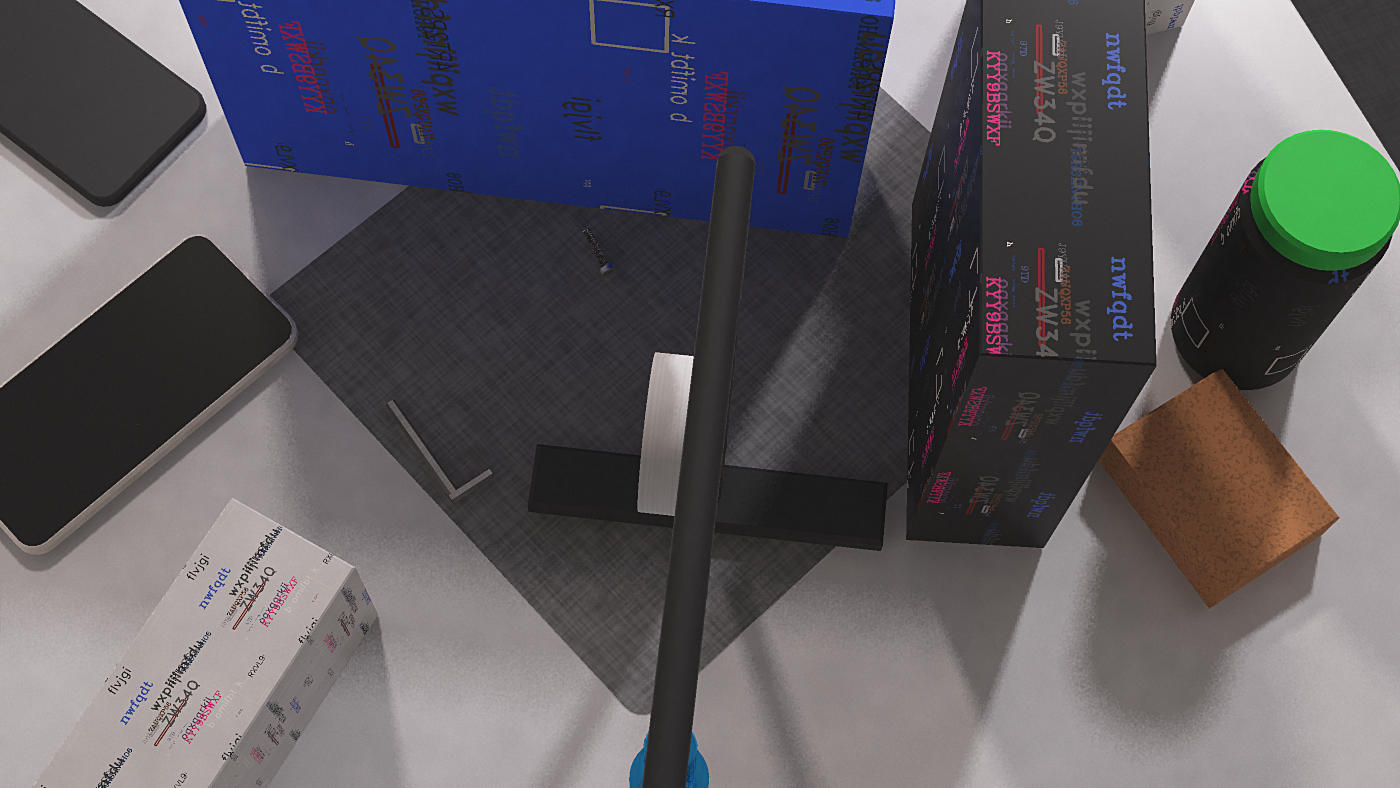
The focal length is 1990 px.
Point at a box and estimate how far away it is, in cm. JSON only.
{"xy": [1216, 487], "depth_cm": 88.6}
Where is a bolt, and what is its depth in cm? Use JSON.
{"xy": [599, 254], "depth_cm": 94.3}
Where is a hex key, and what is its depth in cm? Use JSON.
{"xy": [432, 460], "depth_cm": 90.4}
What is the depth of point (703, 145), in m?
0.89
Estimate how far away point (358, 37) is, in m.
0.84
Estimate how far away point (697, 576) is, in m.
0.55
